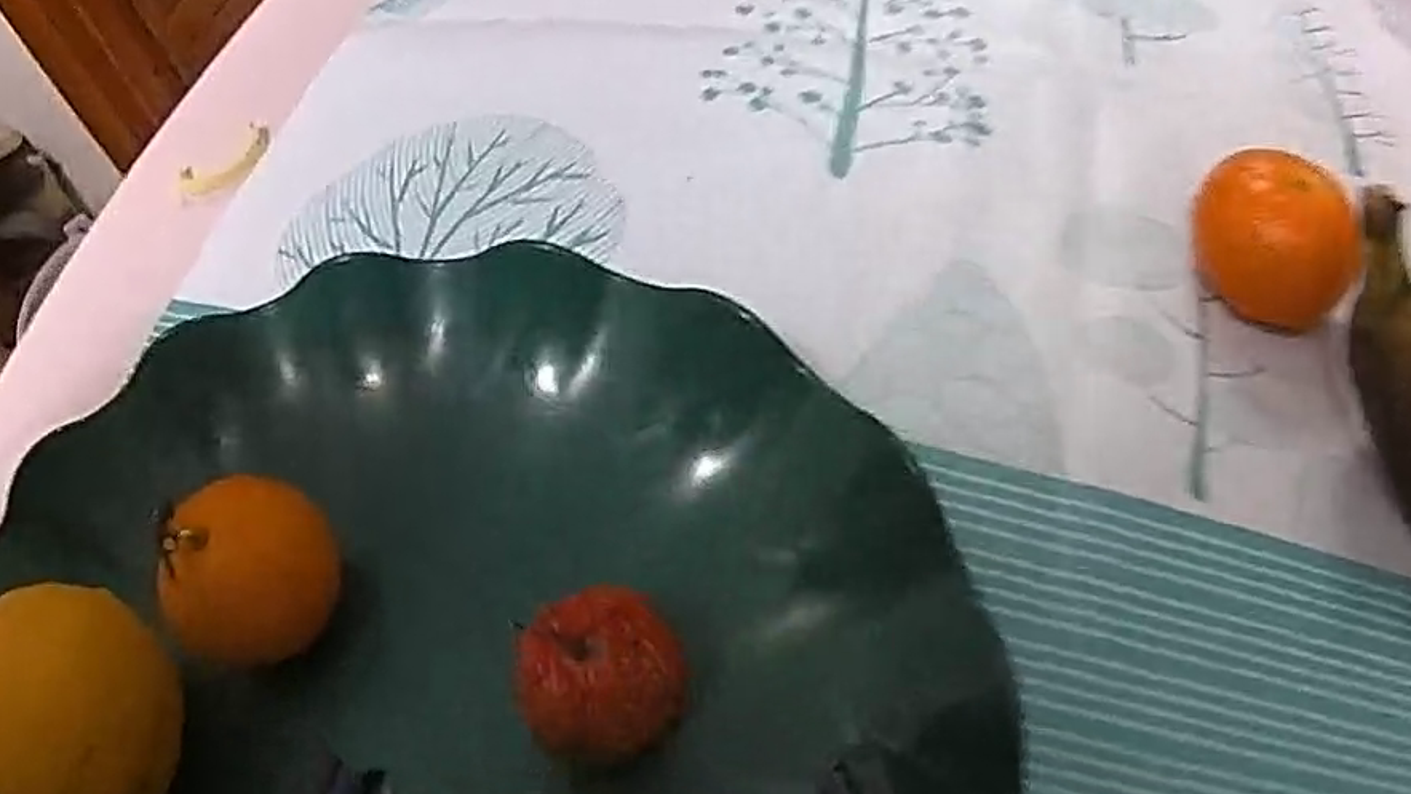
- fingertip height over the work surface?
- The drop is 5.6 cm.
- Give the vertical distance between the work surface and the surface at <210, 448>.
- Its height is 1.5 cm.
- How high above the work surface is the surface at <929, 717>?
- It's 2.1 cm up.
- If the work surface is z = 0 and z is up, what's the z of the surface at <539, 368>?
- Its height is 1.7 cm.
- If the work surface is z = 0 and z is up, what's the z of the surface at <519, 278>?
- It's 2.6 cm up.
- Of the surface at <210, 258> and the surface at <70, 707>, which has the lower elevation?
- It's the surface at <210, 258>.
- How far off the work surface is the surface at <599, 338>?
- It's 2.2 cm up.
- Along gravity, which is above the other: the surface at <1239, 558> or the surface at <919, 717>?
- The surface at <919, 717> is higher.
